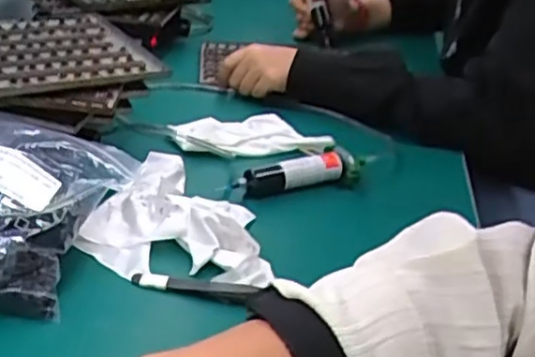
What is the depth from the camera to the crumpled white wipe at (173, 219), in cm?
55.1
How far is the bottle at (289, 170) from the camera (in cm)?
61.2
